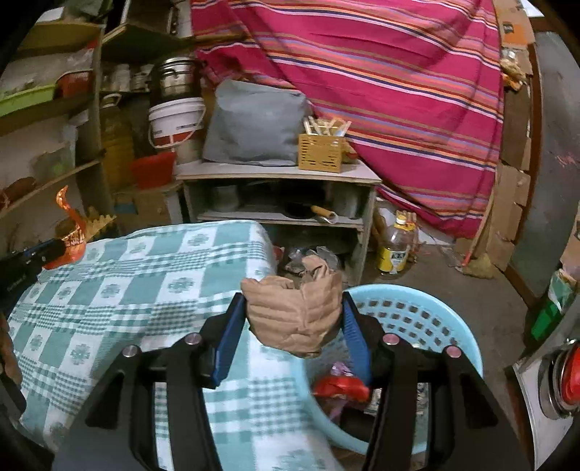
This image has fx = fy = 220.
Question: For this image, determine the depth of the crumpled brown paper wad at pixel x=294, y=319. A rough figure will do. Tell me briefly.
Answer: I'd say 4 inches.

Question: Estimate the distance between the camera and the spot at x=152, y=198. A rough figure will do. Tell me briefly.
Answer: Roughly 29 inches from the viewpoint.

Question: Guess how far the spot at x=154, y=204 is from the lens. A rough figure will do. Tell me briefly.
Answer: Roughly 29 inches.

